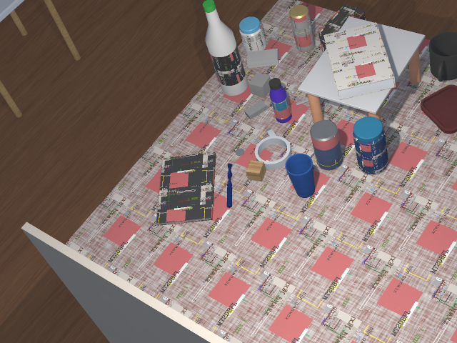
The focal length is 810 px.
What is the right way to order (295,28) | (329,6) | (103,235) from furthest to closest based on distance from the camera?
(329,6) → (295,28) → (103,235)

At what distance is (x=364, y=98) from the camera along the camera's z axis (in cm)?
191.9

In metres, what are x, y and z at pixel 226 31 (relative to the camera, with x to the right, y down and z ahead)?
(-0.005, -0.361, 2.079)

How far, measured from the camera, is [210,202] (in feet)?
6.590

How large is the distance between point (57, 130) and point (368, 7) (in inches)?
55.64

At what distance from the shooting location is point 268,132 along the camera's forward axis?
2104 mm

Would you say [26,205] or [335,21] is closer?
[335,21]

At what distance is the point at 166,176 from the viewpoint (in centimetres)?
209.3

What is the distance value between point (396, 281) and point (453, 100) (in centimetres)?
53.5

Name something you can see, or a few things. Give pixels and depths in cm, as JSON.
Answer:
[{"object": "cup", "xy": [301, 174], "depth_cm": 187.6}, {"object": "bottle", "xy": [224, 53], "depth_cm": 210.3}]

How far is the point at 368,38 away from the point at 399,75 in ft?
0.416

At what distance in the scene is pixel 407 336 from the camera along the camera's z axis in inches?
66.50

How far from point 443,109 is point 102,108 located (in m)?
1.763

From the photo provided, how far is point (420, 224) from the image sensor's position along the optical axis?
1846mm

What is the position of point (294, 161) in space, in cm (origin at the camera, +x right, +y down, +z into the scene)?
(15.8, -2.3, 192.9)

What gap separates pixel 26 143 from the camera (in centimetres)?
339.7

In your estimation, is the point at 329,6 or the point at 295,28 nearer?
the point at 295,28

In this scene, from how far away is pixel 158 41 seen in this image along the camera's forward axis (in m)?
3.600
